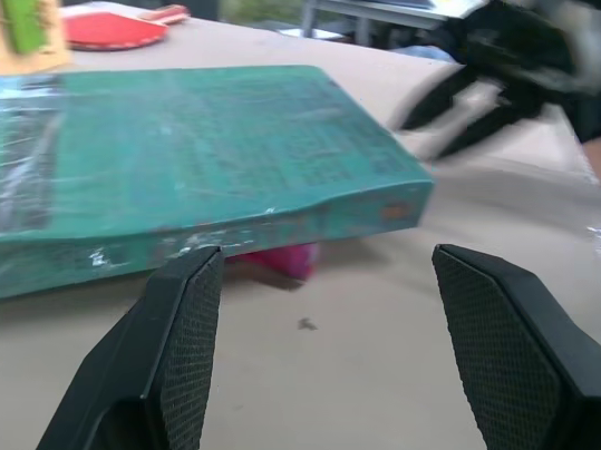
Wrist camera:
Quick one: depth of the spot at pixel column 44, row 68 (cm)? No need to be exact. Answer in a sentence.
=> The distance from the camera to the spot at pixel column 44, row 68 is 45 centimetres.
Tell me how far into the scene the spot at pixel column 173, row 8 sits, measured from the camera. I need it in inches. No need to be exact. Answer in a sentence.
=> In this image, the depth of the spot at pixel column 173, row 8 is roughly 27 inches.
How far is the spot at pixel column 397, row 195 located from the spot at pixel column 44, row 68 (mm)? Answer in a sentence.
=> The 3D distance between the spot at pixel column 397, row 195 and the spot at pixel column 44, row 68 comes to 422 millimetres.
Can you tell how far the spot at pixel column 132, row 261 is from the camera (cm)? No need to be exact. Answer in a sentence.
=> The range from the camera to the spot at pixel column 132, row 261 is 18 centimetres.
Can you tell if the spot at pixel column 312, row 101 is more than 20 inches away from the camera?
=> no
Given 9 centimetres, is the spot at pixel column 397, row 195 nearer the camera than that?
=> no
